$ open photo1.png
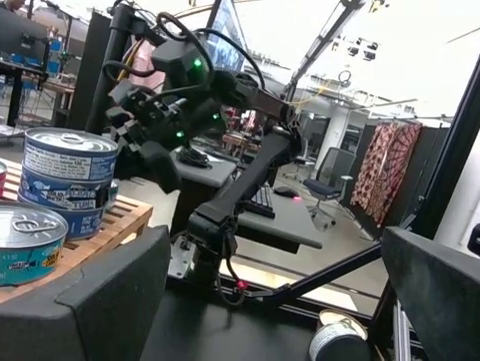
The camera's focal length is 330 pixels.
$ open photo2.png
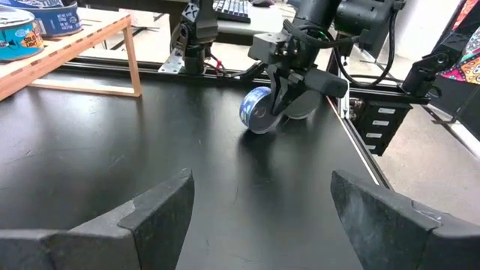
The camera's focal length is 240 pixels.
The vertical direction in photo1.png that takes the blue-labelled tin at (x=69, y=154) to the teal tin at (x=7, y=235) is down.
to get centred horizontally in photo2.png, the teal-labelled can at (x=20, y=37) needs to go right.
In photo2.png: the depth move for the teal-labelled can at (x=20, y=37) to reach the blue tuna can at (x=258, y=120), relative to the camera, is farther
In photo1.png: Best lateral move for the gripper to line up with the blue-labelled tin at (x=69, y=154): left.
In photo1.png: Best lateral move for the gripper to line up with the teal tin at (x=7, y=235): left.
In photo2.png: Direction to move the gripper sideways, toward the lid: left.
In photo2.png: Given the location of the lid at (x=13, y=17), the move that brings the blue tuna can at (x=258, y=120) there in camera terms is 270 mm left, 95 mm up and 185 mm back.
